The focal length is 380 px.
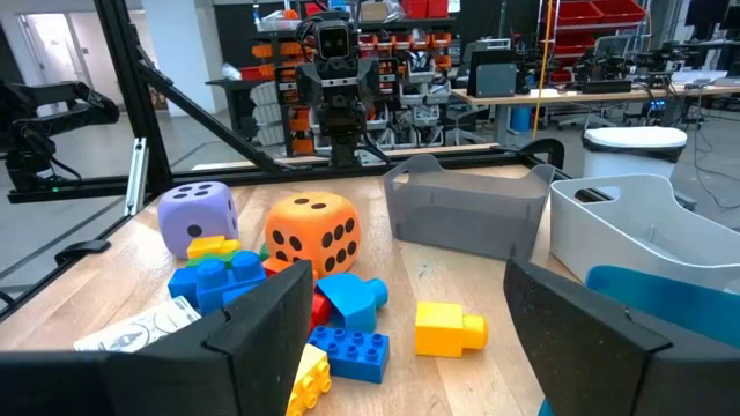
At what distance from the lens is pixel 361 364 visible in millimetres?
281

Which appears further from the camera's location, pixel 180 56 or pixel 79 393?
pixel 180 56

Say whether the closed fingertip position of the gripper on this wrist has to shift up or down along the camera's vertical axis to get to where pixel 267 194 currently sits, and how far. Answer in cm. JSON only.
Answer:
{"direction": "up", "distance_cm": 4.8}

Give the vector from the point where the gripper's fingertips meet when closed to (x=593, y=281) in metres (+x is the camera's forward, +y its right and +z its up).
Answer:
(0.166, 0.153, -0.033)

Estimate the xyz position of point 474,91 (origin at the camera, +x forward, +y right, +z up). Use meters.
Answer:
(2.304, 0.634, 0.735)

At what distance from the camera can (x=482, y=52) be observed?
220.3 centimetres

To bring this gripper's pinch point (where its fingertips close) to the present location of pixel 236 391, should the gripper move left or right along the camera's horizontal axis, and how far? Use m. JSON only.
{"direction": "left", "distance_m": 0.033}

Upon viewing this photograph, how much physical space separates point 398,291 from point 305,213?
125mm

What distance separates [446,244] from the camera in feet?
1.523

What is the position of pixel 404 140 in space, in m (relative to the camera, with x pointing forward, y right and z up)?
(2.433, 0.211, 0.459)

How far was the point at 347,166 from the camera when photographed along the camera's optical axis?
0.753 metres

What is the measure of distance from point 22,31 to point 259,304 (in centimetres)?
578.0

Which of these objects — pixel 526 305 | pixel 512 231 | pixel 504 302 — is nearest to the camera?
pixel 526 305

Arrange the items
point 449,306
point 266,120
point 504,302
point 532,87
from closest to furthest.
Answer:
point 449,306 < point 504,302 < point 532,87 < point 266,120

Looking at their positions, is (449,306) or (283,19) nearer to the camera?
(449,306)

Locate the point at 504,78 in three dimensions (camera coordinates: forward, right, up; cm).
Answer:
(224.6, 80.0, 80.1)

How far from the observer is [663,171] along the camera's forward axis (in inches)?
74.08

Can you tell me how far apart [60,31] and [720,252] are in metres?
5.786

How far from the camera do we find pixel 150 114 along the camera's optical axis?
675mm

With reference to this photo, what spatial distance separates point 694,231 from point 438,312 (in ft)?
0.982

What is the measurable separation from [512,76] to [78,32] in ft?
15.581

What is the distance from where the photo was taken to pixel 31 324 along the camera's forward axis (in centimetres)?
36.8

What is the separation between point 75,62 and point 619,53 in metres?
5.562

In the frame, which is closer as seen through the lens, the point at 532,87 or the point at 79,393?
the point at 79,393

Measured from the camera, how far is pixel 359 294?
13.35 inches

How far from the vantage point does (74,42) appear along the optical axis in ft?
13.866

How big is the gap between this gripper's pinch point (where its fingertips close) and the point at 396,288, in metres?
0.295
